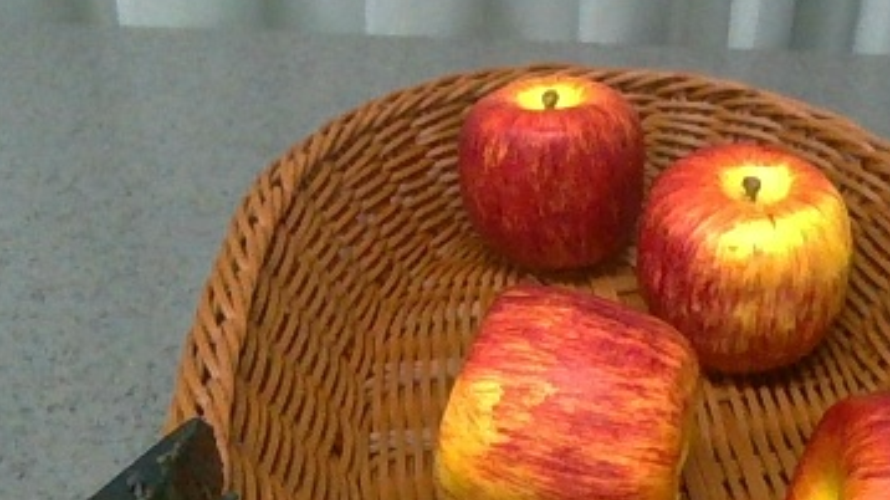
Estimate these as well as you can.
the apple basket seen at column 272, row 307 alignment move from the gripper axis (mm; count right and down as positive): [-85, 101]
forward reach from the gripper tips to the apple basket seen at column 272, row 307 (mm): 166
